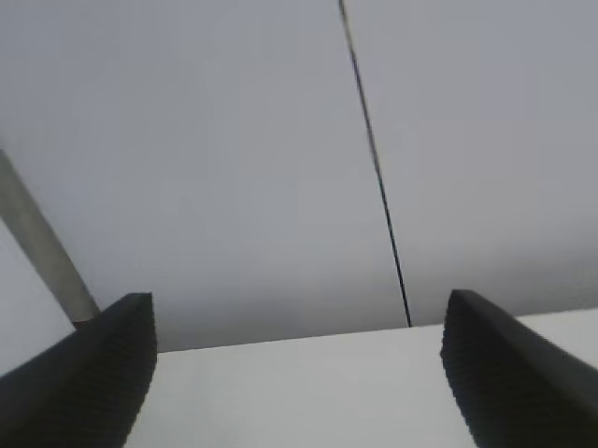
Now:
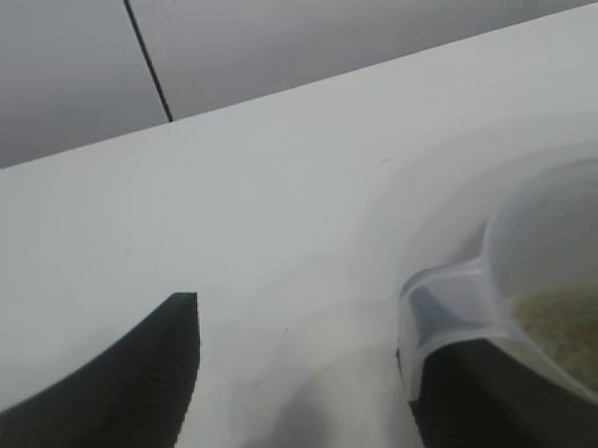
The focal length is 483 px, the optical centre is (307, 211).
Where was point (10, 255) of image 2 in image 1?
[321, 404]
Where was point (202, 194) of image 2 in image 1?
[435, 391]
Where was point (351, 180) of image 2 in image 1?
hidden
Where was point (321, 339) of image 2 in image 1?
out of view
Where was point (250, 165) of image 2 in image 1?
hidden
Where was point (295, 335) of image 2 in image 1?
out of view
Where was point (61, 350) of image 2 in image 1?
out of view
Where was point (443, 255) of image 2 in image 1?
out of view
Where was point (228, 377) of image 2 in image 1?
out of view
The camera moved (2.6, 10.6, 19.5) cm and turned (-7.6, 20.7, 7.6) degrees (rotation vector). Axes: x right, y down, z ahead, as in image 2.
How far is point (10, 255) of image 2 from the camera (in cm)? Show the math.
Same point in image 1: (321, 404)
Lens distortion: small
Without the rotation = (321, 404) rotated by (7.6, -20.7, -7.6) degrees = (166, 348)
Parallax in x = 166 − 10 = 156 px
Pixels from centre = 166 − 307 = -141 px
Depth = (focal length × move right − pixels from centre × move ahead) ÷ parallax = (483 × 2.6 − (-141) × 19.5) ÷ 156 = (1255.8 − (-2749.5)) ÷ 156 = 4005.3 ÷ 156 = 25.7 cm
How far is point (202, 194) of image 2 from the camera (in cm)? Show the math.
Same point in image 1: (435, 391)
Lens distortion: small
Without the rotation = (435, 391) rotated by (7.6, -20.7, -7.6) degrees = (273, 310)
Parallax in y = 310 − 194 = 116 px
Pixels from centre = 310 − 211 = 99 px
Depth = (focal length × move down − pixels from centre × move ahead) ÷ parallax = (483 × 10.6 − 99 × 19.5) ÷ 116 = (5119.8 − 1930.5) ÷ 116 = 3189.3 ÷ 116 = 27.5 cm
